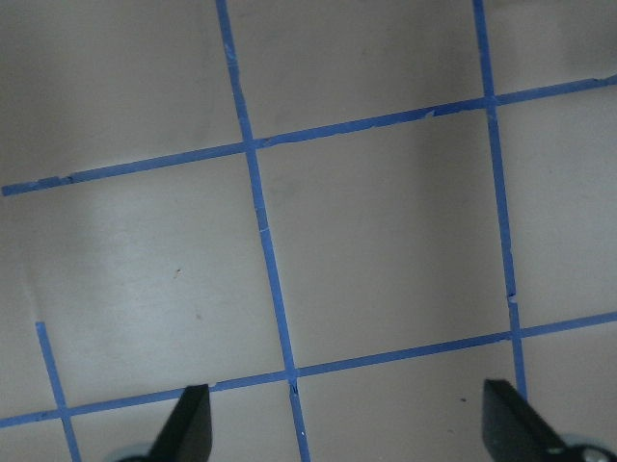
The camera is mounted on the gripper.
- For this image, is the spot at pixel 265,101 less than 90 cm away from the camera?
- yes
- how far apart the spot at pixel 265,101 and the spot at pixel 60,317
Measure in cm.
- 30.6 cm
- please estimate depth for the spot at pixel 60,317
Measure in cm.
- 46.4 cm
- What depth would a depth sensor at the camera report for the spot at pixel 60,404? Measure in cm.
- 47.8 cm
